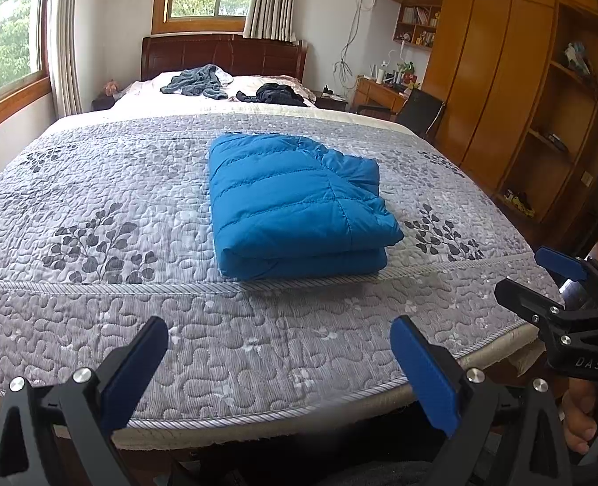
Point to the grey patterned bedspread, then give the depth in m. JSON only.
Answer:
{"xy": [101, 220], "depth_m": 0.339}

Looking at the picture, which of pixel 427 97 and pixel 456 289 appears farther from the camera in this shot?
pixel 427 97

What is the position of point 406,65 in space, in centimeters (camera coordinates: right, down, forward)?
(139.4, -221.5, 268.6)

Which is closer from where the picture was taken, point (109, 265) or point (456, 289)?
point (109, 265)

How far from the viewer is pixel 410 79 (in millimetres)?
2736

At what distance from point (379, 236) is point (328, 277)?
88 millimetres

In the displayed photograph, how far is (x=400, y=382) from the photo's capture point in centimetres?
26.2

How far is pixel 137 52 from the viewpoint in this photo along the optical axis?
80.53 inches

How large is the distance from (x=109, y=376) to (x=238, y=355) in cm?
20.5

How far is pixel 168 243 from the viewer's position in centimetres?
34.1

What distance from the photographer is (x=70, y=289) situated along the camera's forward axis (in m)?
0.25

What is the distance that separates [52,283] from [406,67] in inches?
147.54

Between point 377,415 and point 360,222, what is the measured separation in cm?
22.6

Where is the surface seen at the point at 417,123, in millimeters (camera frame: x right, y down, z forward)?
(986, -971, 1921)

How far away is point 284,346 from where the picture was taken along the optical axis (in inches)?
10.80

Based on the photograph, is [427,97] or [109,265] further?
[427,97]

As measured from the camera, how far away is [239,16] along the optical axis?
7.001 feet

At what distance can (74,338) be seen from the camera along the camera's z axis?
8.24 inches
